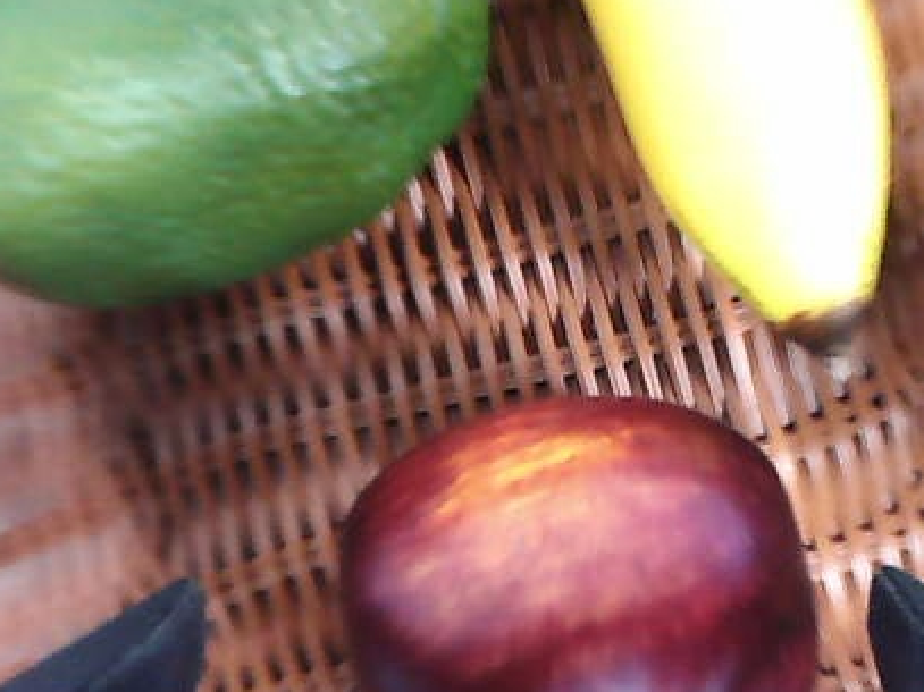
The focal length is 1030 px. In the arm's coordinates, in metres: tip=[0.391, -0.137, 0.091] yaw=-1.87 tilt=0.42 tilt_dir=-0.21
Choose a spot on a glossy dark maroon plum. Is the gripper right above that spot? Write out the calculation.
Glossy dark maroon plum: pixel (582, 634)
Going straight down, the gripper lands at: (550, 600)
Gap right in the picture ≈ 0.003 m
Gap up in the picture ≈ -0.004 m
Picture right, in the arm's axes = (cos(yaw), sin(yaw)) = (cos(-1.87), sin(-1.87)) = (-0.295, -0.956)
Picture up, in the arm's axes = (-sin(yaw), cos(yaw)) = (0.956, -0.295)
Move = gap right · picture right + gap up · picture up = 0.003 · (-0.295, -0.956) + (-0.004) · (0.956, -0.295) = (-0.005, -0.002) m
Target = tip + move = (0.391, -0.137) + (-0.005, -0.002) = (0.386, -0.139) m
Distance to move = √((-0.005)² + (-0.002)²) = 0.005 m
Lined up (within 0.02 m)? 0.005 < 0.02, so yes
